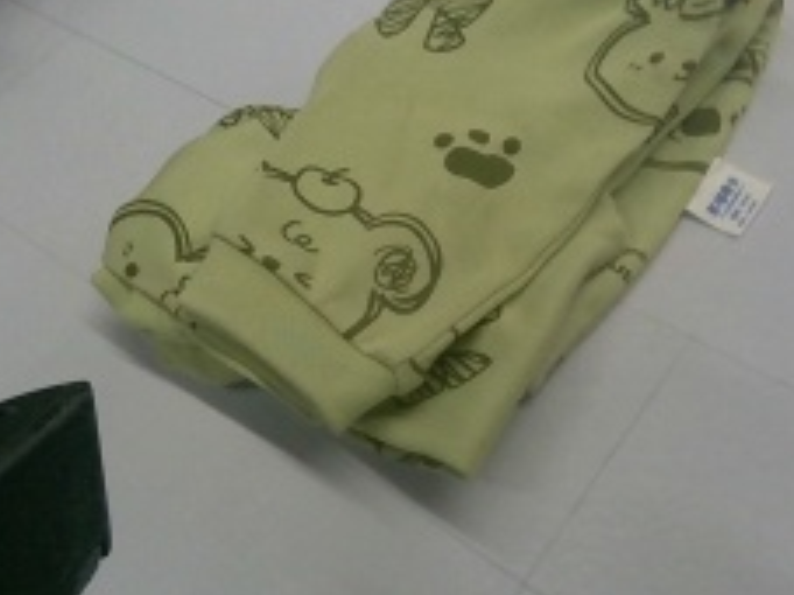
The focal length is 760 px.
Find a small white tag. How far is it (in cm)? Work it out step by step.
Pixel: (732, 194)
Endpoints: (700, 183), (752, 212)
Span in pixels = sqrt((752 - 700)^2 + (212 - 183)^2) = 60 px
Actual span: about 1.9 cm
Distance from the camera = focal length * actual span / span in pixels = 760 * 1.9 / 60 = 24.1 cm
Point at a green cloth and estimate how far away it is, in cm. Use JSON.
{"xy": [372, 253], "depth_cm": 22.2}
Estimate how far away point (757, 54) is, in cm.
28.0
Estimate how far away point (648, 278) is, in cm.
24.4
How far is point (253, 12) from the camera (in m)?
0.337
